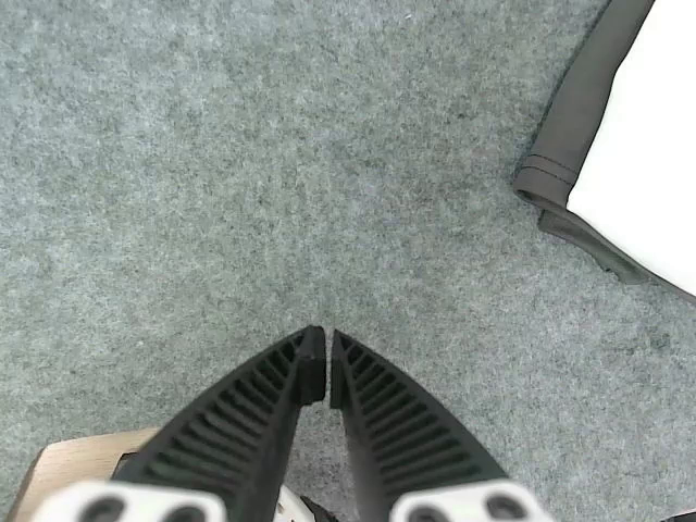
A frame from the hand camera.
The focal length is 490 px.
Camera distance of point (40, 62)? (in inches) The depth is 8.7 in.
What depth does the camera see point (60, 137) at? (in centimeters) Maybe 22.5 cm.
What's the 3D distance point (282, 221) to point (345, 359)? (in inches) They're about 5.2 in apart.
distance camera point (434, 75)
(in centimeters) Looks like 25.0 cm.
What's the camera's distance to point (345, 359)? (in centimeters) Roughly 12.2 cm.
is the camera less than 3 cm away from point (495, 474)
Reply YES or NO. NO
